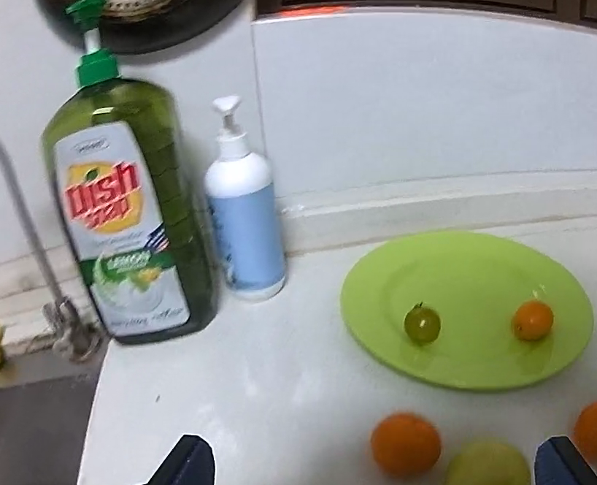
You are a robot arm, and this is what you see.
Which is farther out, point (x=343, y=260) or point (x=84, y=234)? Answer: point (x=343, y=260)
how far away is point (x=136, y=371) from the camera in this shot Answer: 359 mm
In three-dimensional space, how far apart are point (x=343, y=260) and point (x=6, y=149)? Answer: 390 mm
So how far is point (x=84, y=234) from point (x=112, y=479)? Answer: 181 mm
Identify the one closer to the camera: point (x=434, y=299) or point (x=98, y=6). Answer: point (x=98, y=6)
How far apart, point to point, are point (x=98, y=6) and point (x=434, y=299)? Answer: 374 mm
